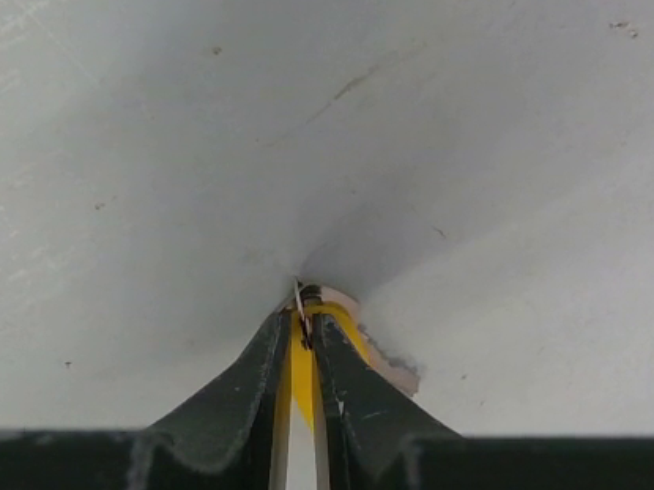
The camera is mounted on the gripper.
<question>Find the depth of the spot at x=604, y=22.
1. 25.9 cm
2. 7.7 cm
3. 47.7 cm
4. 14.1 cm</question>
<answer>4. 14.1 cm</answer>
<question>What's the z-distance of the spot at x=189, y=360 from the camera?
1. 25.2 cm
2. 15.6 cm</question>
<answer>2. 15.6 cm</answer>
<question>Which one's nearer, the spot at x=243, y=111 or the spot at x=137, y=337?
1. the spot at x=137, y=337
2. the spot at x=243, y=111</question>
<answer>2. the spot at x=243, y=111</answer>
